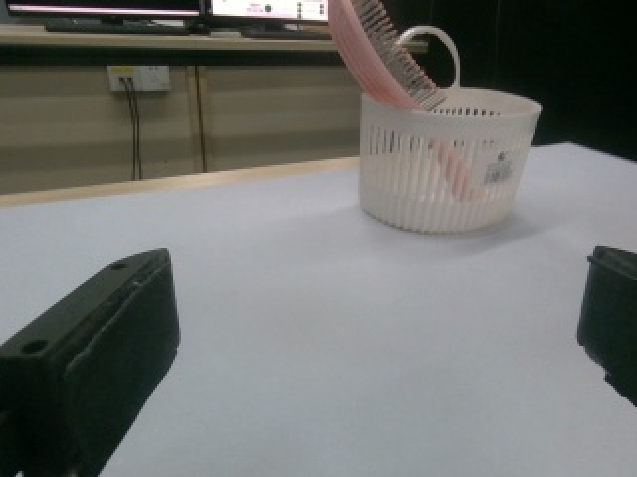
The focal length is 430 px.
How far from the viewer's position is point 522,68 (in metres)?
1.488

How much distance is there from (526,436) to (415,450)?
53 mm

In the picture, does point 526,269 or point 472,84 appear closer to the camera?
point 526,269

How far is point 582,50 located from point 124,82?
1.383 metres

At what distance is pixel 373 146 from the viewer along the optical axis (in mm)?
354

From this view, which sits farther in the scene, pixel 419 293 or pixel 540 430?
pixel 419 293

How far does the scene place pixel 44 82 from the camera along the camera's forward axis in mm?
1213

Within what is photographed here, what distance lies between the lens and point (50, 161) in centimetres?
130.8

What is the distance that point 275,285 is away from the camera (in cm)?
28.9

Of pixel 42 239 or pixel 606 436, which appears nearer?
pixel 606 436

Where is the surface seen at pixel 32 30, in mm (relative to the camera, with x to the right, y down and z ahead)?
(-837, -611, 1293)

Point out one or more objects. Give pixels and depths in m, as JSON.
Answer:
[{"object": "brush", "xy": [381, 50], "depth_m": 0.308}]

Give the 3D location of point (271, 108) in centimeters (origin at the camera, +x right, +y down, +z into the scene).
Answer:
(-16.9, -47.6, 158.4)

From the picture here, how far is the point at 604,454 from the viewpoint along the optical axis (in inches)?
7.18

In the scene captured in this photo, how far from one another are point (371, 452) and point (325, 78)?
1.602 meters

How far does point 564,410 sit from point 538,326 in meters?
0.065

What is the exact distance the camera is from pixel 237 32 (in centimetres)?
163.7

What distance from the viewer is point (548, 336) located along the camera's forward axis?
24.9 centimetres
